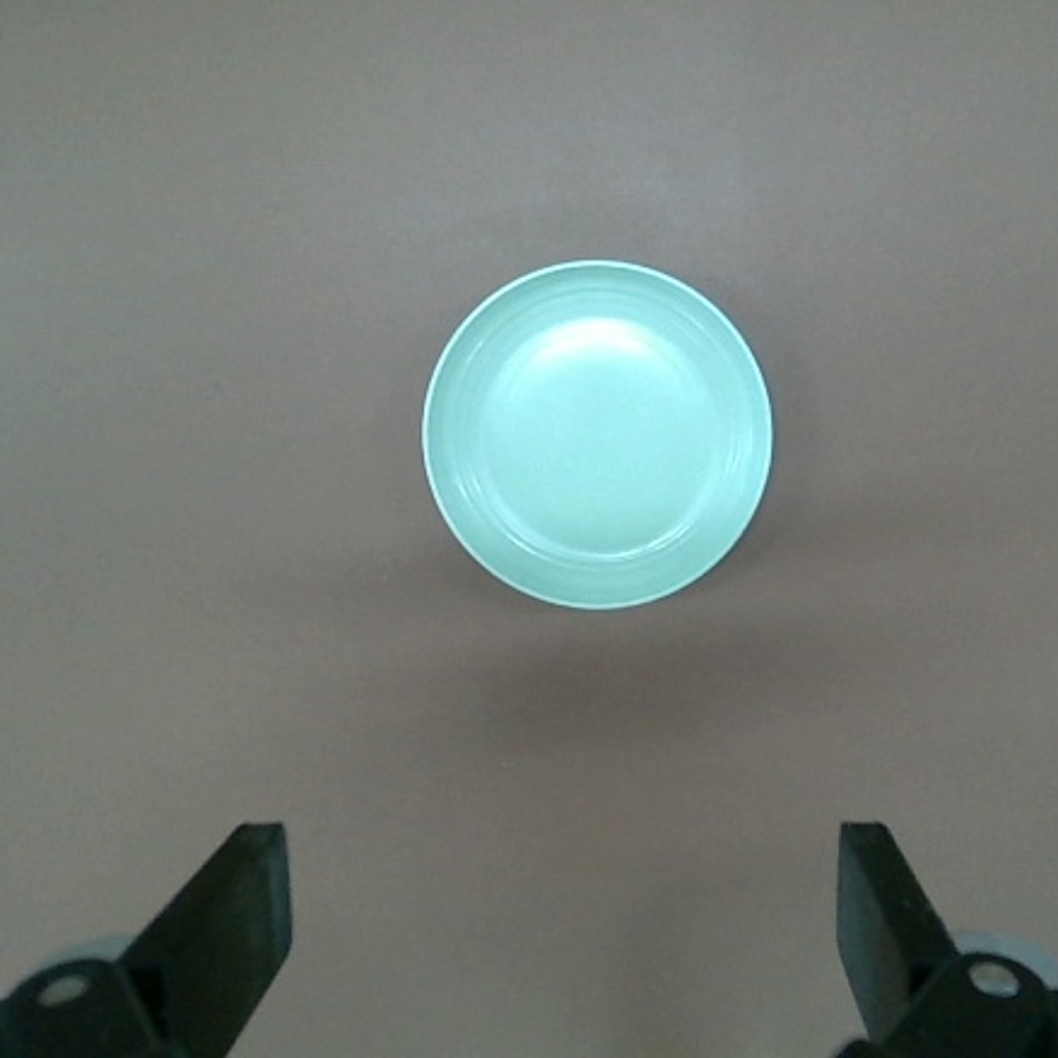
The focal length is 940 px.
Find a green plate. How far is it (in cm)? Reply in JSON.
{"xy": [598, 413], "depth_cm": 54.6}
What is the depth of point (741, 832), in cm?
59.2
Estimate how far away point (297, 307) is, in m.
0.54
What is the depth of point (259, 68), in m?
0.52
